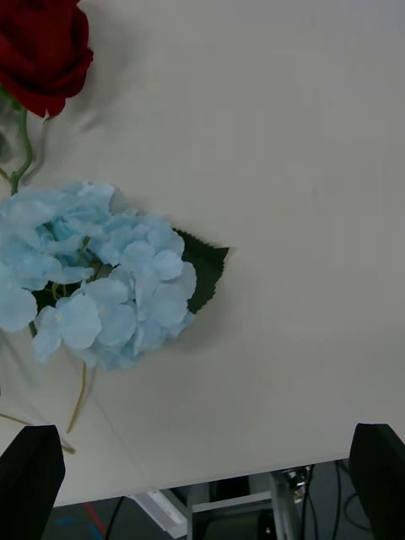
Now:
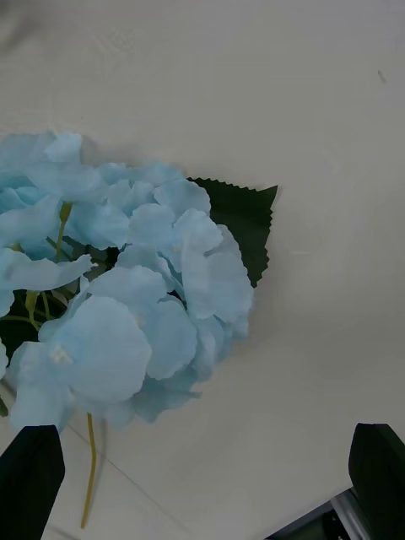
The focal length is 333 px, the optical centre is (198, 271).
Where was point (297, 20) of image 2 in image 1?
[262, 146]
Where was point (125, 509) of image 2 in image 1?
[96, 431]
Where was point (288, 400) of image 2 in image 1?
[217, 392]
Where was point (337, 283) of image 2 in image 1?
[264, 322]
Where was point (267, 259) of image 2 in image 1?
[214, 293]
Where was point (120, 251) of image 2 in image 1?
[113, 267]
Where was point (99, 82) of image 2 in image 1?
[132, 157]
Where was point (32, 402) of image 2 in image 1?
[43, 337]
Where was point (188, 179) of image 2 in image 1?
[173, 229]
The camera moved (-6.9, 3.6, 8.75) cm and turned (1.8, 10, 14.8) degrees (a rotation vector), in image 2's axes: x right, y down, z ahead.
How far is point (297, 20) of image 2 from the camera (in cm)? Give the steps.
Match in image 1: (262, 146)
Lens distortion: small
Corrected for the turn = (262, 146) rotated by (-1.8, -10, -14.8) degrees = (172, 154)
Shift in y = 154 − 20 = 134 px
Pixels from centre = 154 − 271 = -117 px
Depth = (focal length × move down − pixels from centre × move ahead) ÷ shift = (333 × 3.6 − (-117) × 8.75) ÷ 134 = (1198.8 − (-1023.75)) ÷ 134 = 2222.55 ÷ 134 = 16.6 cm
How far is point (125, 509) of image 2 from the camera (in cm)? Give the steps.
Match in image 1: (96, 431)
Lens distortion: too large to triangulate
Depth ≈ 26.2 cm
